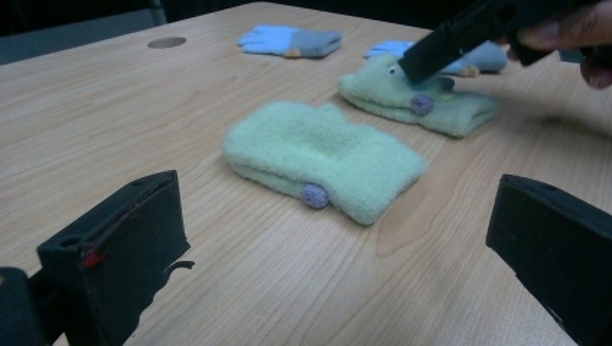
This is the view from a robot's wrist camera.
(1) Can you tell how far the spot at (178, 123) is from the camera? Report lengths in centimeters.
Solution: Approximately 25.1 centimeters.
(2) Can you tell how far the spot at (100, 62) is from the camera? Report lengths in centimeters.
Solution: Approximately 36.5 centimeters.
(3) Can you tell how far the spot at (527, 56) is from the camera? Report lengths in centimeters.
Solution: Approximately 19.8 centimeters.
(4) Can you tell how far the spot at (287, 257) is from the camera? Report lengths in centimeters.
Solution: Approximately 15.1 centimeters.
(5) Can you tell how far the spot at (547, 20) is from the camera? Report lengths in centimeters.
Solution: Approximately 17.8 centimeters.
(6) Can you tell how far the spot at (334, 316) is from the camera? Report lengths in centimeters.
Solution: Approximately 12.8 centimeters.
